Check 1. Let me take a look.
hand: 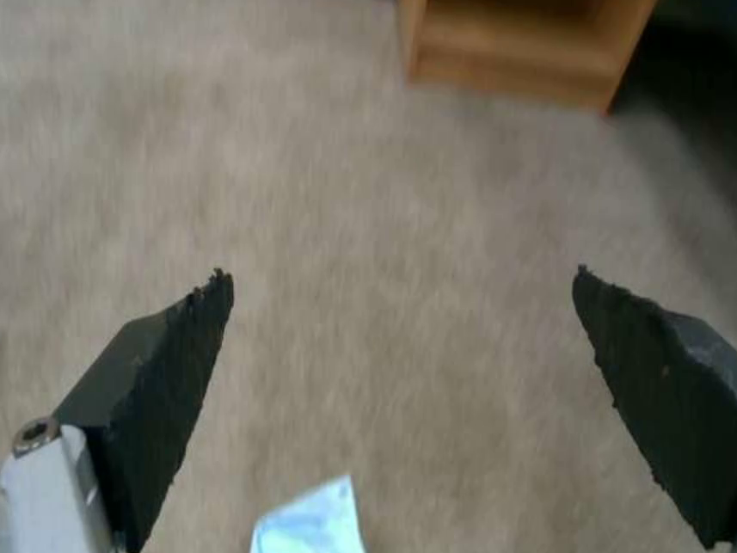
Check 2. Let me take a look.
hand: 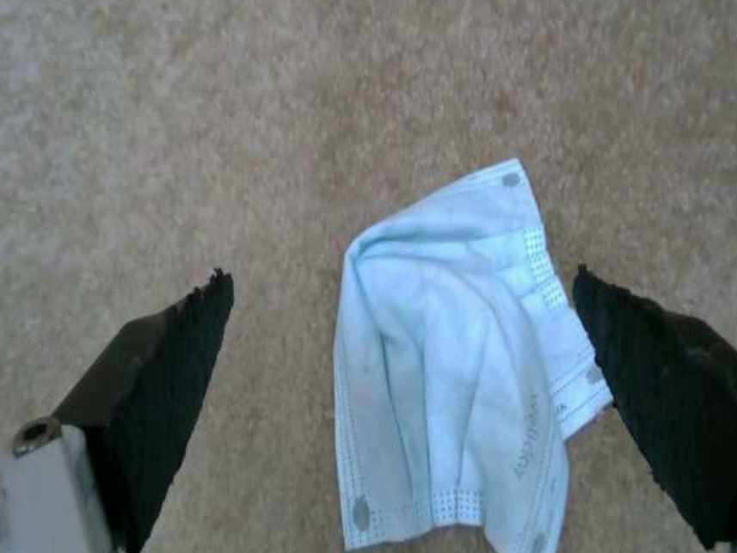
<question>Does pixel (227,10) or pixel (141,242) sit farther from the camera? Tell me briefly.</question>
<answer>pixel (227,10)</answer>
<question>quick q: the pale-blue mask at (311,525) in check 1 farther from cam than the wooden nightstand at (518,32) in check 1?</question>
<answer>no</answer>
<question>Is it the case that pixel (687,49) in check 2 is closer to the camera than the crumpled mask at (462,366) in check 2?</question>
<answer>no</answer>
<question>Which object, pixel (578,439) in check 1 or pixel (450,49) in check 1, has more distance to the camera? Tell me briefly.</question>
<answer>Pixel (450,49) in check 1, it's more distant.</answer>
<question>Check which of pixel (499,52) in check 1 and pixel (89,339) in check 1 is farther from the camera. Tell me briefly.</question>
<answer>Farther: pixel (499,52) in check 1</answer>
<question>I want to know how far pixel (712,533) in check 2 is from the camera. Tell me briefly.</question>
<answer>Roughly 77 mm from the viewpoint.</answer>
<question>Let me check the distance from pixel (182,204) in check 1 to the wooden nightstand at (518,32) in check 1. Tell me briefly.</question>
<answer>Roughly 637 mm.</answer>
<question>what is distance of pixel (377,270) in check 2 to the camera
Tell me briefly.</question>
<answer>Roughly 177 mm.</answer>
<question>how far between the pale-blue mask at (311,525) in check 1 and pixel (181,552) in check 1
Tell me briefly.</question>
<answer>Around 104 mm, point to point.</answer>
